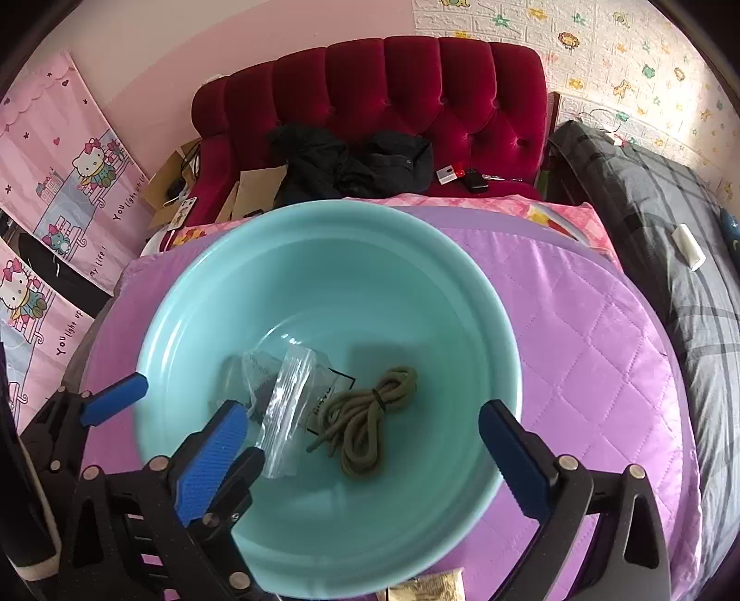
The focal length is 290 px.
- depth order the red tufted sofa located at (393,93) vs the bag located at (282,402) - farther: red tufted sofa
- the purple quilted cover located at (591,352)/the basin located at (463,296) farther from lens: purple quilted cover
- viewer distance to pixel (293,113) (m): 0.74
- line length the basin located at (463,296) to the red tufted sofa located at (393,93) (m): 0.87
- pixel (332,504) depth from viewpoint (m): 0.19
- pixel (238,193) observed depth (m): 0.85
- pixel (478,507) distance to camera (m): 0.11
